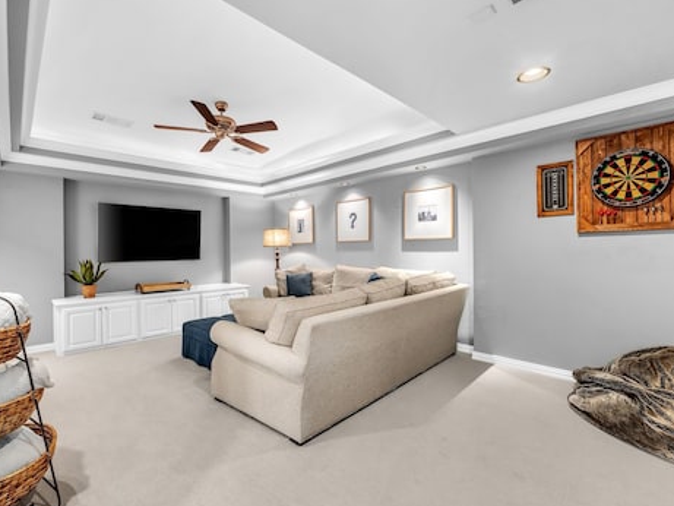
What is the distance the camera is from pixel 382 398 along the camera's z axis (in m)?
2.91

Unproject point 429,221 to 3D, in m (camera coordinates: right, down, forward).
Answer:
(1.17, -0.41, 4.73)

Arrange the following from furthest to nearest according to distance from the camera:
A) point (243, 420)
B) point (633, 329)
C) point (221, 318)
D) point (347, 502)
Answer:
point (221, 318) → point (633, 329) → point (243, 420) → point (347, 502)

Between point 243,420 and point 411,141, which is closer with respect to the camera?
point 243,420

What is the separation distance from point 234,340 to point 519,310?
9.45 feet

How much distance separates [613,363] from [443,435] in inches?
66.3

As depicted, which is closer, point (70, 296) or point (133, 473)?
point (133, 473)

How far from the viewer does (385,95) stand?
3266 mm

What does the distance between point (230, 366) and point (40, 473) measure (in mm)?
1271

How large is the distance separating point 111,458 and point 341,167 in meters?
4.06

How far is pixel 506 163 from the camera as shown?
12.5 feet

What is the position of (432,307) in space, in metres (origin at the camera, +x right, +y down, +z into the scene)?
(0.86, 0.51, 3.34)

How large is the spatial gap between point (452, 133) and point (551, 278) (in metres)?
1.73

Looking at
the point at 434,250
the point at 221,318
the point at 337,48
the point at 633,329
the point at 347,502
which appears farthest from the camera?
the point at 434,250

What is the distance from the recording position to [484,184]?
398cm

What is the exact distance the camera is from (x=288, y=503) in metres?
1.71

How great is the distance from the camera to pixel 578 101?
3052 millimetres

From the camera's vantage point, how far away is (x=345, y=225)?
18.5 feet

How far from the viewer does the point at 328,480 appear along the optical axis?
1.88 metres

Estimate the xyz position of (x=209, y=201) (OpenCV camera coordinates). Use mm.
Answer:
(-2272, -914, 6073)

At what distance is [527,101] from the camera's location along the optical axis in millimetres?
3024

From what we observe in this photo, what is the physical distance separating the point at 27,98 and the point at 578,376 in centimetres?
494

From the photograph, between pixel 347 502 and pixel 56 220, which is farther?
pixel 56 220
